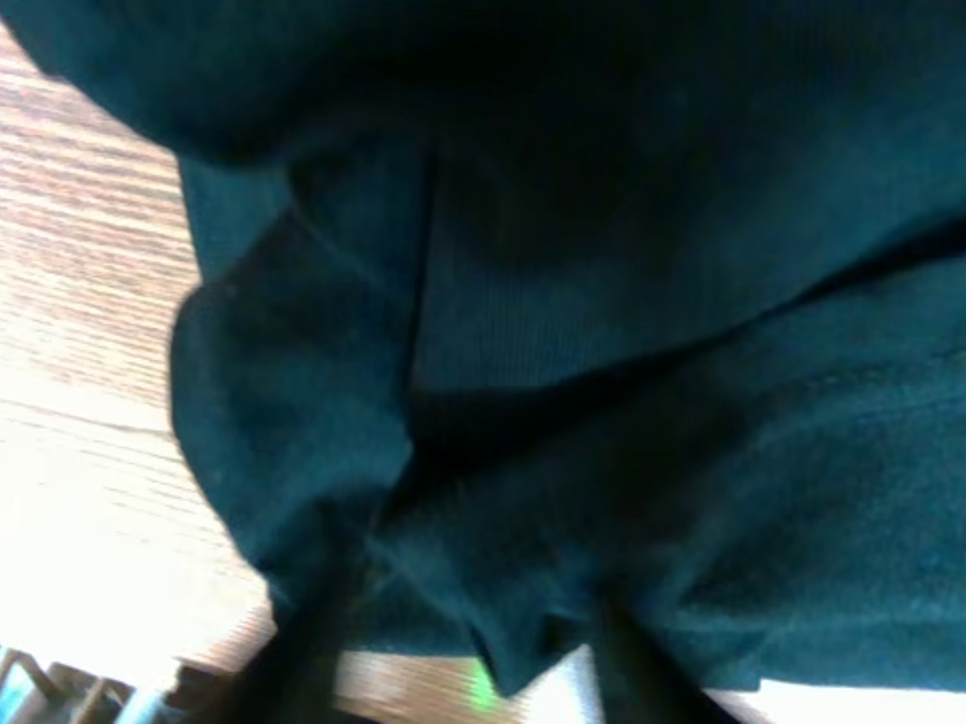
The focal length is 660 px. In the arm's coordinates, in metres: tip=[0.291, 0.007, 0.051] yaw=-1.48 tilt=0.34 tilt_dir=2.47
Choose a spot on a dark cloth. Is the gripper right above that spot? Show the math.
Dark cloth: at (647, 324)
Going straight down, the gripper lands at: (501, 477)
Error right in the image ≈ 0.019 m
Error up in the image ≈ 0.024 m
Image right, in the arm's axes = (cos(yaw), sin(yaw)) = (cos(-1.48), sin(-1.48)) = (0.091, -0.996)
Image up, in the arm's axes = (-sin(yaw), cos(yaw)) = (0.996, 0.091)
Move = error right × image right + error up × image up = 0.019 × (0.091, -0.996) + 0.024 × (0.996, 0.091) = (0.026, -0.017) m
Target = tip + move = (0.291, 0.007) + (0.026, -0.017) = (0.317, -0.010) m
Distance to move = √(0.026² + (-0.017)²) = 0.031 m
Lined up (within 0.02 m)? 0.031 ≥ 0.02, so no
